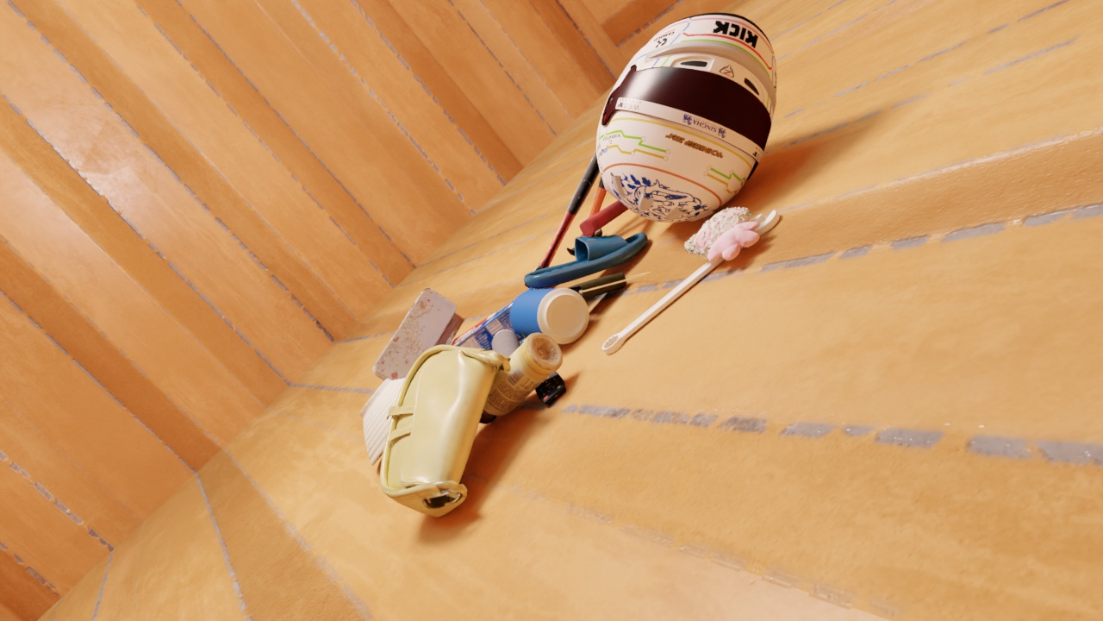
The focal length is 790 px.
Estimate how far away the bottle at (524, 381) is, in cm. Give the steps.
Opposite edges: (481, 421), (558, 344)
Physical span ≈ 14.4 cm
Span in pixels = √((558 - 481)² + (421 - 344)²) = 109 px
Depth = focal length · physical span / span in pixels = 790 · 14.4 / 109 = 104.4 cm
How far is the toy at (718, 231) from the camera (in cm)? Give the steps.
Opposite edges: (687, 251), (748, 208)
Physical span ≈ 9.1 cm
Span in pixels = √((748 - 687)² + (251 - 208)²) = 75 px
Depth = focal length · physical span / span in pixels = 790 · 9.1 / 75 = 95.9 cm
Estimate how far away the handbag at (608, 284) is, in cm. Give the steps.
Opposite edges: (577, 293), (648, 272)
Physical span ≈ 10.4 cm
Span in pixels = √((648 - 577)² + (293 - 272)²) = 74 px
Depth = focal length · physical span / span in pixels = 790 · 10.4 / 74 = 111.0 cm
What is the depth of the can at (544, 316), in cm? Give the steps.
Opposite edges: (509, 315), (589, 315)
Physical span ≈ 11.9 cm
Span in pixels = 589 - 509 = 80 px
Depth = focal length · physical span / span in pixels = 790 · 11.9 / 80 = 117.5 cm
